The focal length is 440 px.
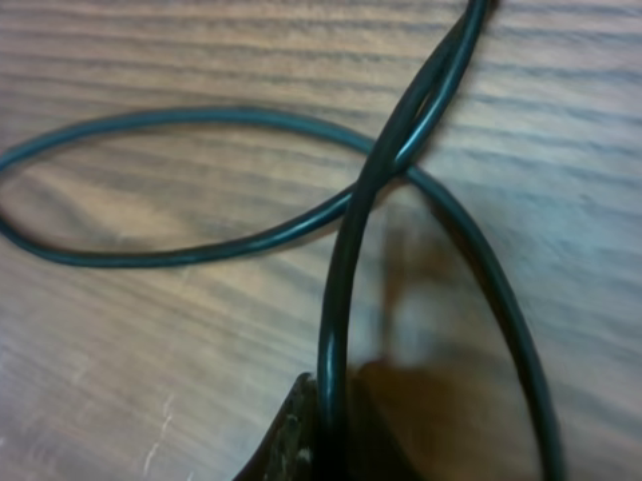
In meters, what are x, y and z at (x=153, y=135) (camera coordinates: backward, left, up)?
(-0.130, 0.049, 0.031)

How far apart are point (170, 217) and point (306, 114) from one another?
0.05 metres

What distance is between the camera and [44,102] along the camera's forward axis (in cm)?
14.3

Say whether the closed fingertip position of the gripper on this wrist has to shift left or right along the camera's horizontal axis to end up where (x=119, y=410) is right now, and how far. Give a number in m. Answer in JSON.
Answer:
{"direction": "left", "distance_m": 0.061}

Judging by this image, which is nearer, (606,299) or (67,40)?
(606,299)

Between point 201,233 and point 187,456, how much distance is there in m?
0.06

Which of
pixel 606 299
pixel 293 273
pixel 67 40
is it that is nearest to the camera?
pixel 606 299

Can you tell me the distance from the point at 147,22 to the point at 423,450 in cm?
14.4

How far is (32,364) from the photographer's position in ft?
0.44

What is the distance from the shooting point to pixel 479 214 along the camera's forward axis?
0.335 ft

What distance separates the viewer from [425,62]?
4.24 inches

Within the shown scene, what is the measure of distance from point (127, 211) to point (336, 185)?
6.3 cm

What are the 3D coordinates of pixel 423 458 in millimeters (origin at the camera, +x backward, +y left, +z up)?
(-100, -24, -51)

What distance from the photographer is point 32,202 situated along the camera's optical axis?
140 millimetres

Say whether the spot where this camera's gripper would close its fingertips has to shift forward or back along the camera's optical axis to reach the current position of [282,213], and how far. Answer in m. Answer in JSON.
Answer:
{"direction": "forward", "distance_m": 0.021}

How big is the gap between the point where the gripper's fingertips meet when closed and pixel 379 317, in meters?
0.02

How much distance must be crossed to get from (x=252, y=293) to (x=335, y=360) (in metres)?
0.04

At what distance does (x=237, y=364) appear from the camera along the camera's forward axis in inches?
4.55

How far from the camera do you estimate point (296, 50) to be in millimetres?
120

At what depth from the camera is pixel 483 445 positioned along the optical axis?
97mm

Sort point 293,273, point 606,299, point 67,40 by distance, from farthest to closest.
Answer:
point 67,40 > point 293,273 > point 606,299

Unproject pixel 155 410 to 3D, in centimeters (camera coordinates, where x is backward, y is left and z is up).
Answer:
(-12.1, 4.5, -4.7)

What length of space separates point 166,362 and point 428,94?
0.10m

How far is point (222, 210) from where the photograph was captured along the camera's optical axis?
0.397 ft

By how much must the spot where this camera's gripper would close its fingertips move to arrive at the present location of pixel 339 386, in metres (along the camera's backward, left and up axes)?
(0.013, 0.001, 0.007)

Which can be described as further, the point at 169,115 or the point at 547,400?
the point at 169,115

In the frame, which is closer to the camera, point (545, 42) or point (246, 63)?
point (545, 42)
